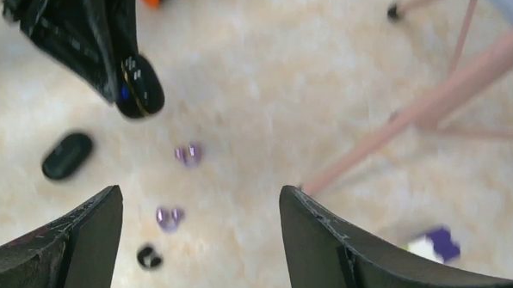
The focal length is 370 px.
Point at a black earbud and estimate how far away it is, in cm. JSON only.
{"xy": [141, 101], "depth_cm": 28.7}
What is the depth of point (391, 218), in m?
0.403
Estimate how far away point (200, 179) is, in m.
0.428
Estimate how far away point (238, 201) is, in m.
0.417
